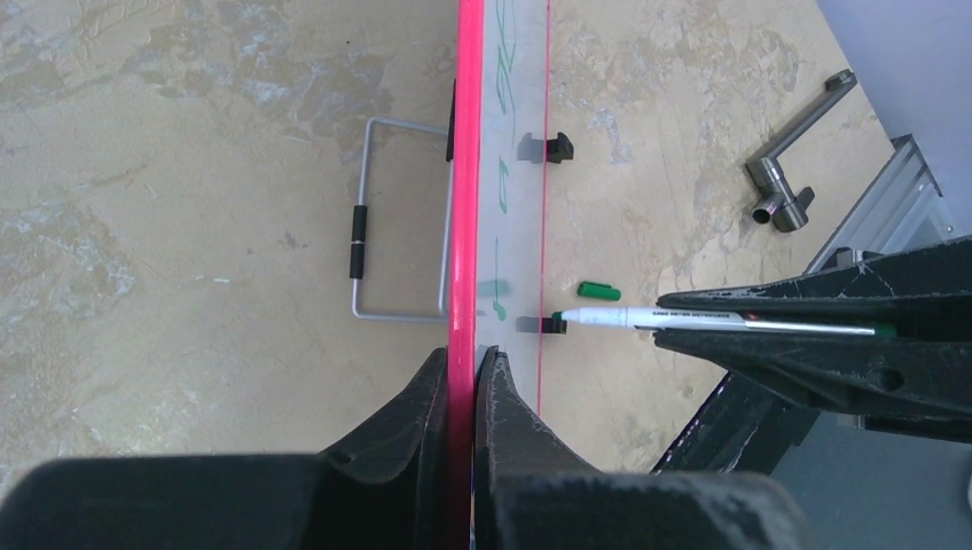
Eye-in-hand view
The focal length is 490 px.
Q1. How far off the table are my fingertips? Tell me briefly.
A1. To bring its tips level with the table, the hand must descend 24.0 cm.

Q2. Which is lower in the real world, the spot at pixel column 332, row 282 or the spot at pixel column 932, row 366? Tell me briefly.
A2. The one that's lower is the spot at pixel column 332, row 282.

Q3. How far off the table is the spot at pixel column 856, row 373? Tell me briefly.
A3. The spot at pixel column 856, row 373 is 27.2 cm above the table.

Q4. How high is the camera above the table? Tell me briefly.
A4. The lens's height over the table is 38.1 cm.

